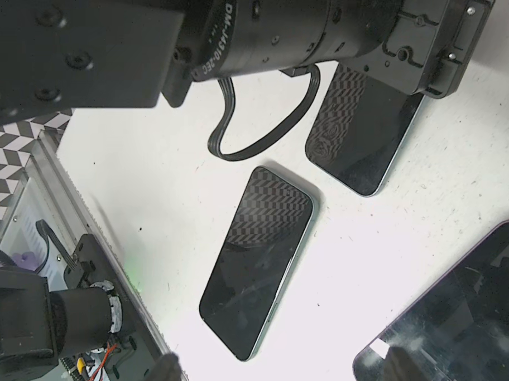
I want to know how far the phone at pixel (273, 215) is from the camera. Report lengths in centimetres. Tell me briefly. -> The phone at pixel (273, 215) sits about 31.5 centimeters away.
